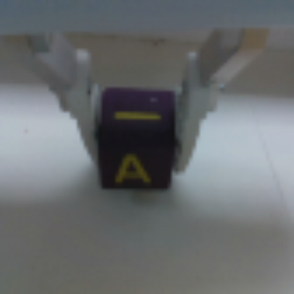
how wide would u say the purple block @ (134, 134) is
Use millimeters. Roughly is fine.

34 mm

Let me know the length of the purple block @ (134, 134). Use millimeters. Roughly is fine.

52 mm

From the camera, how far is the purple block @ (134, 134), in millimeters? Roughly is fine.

170 mm

